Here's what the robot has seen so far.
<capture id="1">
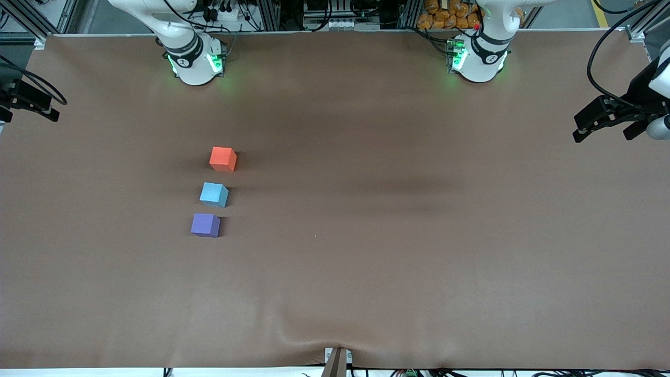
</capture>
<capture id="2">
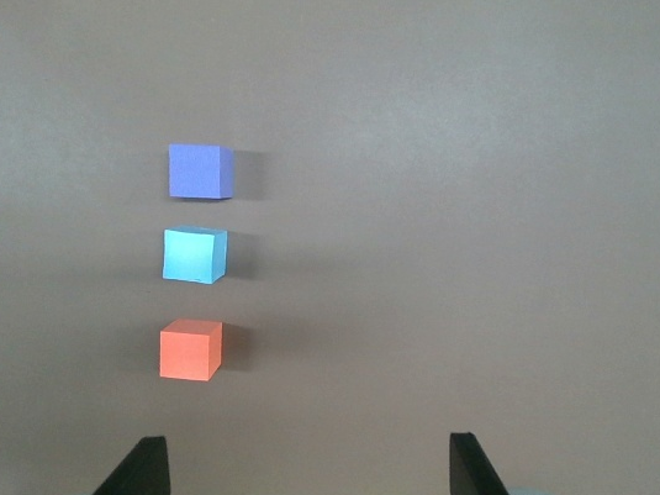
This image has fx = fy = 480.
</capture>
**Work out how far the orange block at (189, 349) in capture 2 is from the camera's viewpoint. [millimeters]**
587

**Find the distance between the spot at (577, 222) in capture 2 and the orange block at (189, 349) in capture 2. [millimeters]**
512

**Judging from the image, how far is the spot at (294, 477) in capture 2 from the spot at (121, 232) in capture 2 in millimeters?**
415

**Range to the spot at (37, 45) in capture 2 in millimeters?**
605

